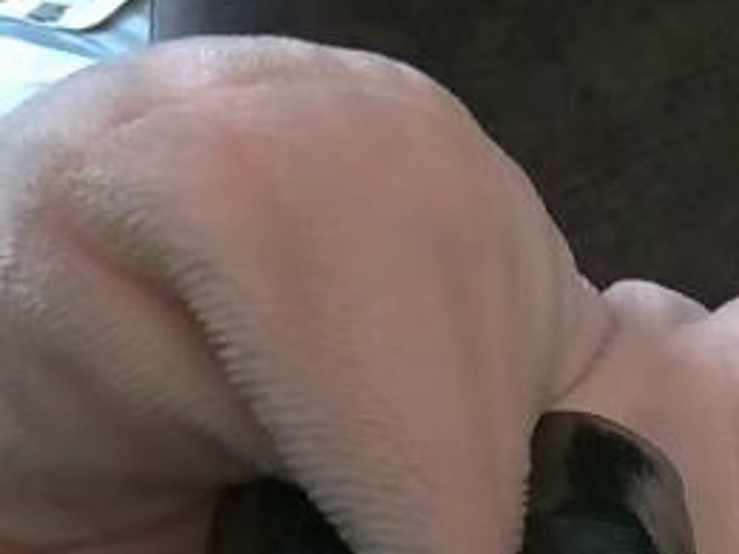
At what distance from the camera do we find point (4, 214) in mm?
80

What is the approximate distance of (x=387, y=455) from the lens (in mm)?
65

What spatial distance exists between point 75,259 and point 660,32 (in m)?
0.367

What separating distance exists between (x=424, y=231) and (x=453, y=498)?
20 millimetres

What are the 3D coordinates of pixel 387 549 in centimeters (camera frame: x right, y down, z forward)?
(0.1, 1.5, 6.3)

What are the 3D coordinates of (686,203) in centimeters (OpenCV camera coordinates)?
(11.3, -2.6, 41.4)

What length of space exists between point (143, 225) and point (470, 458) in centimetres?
2.5

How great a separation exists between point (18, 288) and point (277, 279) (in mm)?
19

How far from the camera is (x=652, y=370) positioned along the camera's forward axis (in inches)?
4.62

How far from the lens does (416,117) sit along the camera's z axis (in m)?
0.084

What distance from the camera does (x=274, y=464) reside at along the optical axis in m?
0.071

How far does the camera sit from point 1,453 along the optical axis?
0.293ft

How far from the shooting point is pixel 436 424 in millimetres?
68

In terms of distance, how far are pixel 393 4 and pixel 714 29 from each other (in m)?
0.114

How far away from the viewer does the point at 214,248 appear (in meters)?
0.071

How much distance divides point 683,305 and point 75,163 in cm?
7.8

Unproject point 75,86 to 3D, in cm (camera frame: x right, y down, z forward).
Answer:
(-2.3, -1.5, 8.9)

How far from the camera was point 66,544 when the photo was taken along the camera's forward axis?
0.104 meters
